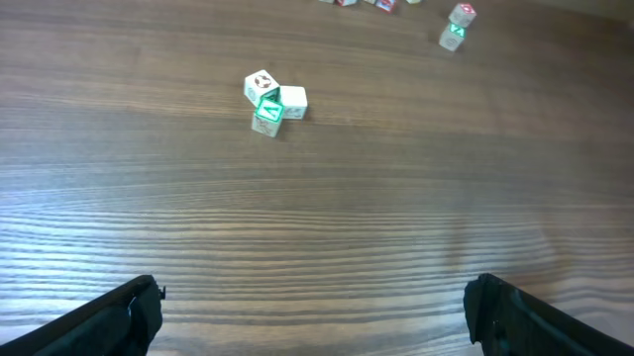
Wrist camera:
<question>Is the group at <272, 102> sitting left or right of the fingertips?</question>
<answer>Left.</answer>
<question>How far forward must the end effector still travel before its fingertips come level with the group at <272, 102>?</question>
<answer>30.8 cm.</answer>
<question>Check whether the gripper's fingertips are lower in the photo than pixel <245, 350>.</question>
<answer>No.</answer>
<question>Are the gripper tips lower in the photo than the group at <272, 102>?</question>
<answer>Yes.</answer>
